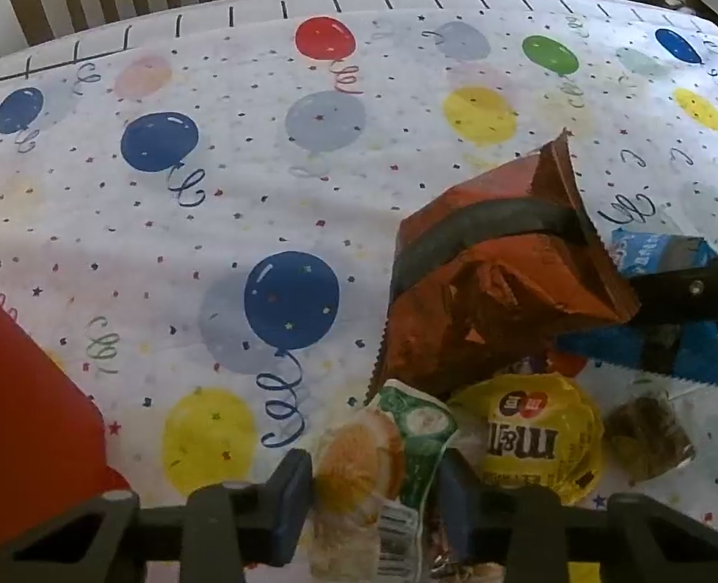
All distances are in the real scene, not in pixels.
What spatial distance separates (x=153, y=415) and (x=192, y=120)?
16.6 cm

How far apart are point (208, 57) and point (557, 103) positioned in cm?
21.5

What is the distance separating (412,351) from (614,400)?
0.087 m

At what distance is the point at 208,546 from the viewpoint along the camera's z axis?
0.074 metres

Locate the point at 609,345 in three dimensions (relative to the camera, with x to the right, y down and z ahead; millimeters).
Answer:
(90, 18, 182)

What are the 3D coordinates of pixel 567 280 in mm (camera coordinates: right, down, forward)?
(58, -4, 146)

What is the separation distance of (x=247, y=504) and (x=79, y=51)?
356 mm

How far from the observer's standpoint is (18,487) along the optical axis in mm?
111

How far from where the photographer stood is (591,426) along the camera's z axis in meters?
0.151

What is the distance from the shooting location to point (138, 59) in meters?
0.315

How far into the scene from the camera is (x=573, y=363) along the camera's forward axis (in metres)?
0.203

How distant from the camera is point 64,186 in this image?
0.254 metres

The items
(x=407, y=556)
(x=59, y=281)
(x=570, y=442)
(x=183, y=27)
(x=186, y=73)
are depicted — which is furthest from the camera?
(x=183, y=27)

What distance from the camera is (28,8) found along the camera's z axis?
23.47 inches

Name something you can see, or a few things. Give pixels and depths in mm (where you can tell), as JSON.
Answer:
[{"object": "yellow candy bag", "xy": [528, 432], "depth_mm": 154}, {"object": "green-and-white packet", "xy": [382, 473]}, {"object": "orange foil bag", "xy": [492, 289], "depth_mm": 156}, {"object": "small brown-filled clear pack", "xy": [650, 436]}]

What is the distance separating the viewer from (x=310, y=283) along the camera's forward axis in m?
0.222

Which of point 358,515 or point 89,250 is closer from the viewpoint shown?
point 358,515

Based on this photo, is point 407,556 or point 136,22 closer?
point 407,556
